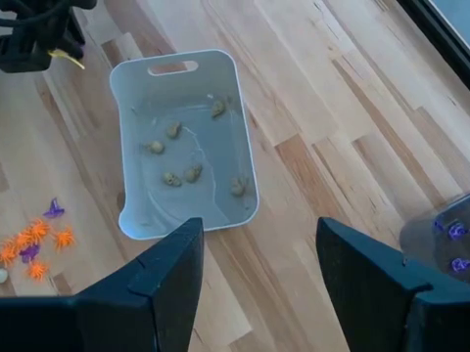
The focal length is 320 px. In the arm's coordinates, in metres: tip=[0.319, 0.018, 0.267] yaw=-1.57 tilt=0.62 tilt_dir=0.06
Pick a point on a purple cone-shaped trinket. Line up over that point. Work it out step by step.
Purple cone-shaped trinket: at (460, 264)
Going straight down, the gripper lands at: (253, 250)
Gap right in the picture: about 0.246 m
Gap up in the picture: about -0.016 m
Picture right, in the arm's axes = (cos(yaw), sin(yaw)) = (cos(-1.57), sin(-1.57)) = (0.001, -1.000)
Picture up, in the arm's axes = (-sin(yaw), cos(yaw)) = (1.000, 0.001)
Move = gap right * picture right + gap up * picture up = 0.246 * (0.001, -1.000) + (-0.016) * (1.000, 0.001) = (-0.016, -0.246) m
Target = tip + move = (0.319, 0.018) + (-0.016, -0.246) = (0.303, -0.228) m
Distance to move = sqrt((-0.016)^2 + (-0.246)^2) = 0.247 m
Lined up already (within 0.02 m)? 0.247 >= 0.02, so no
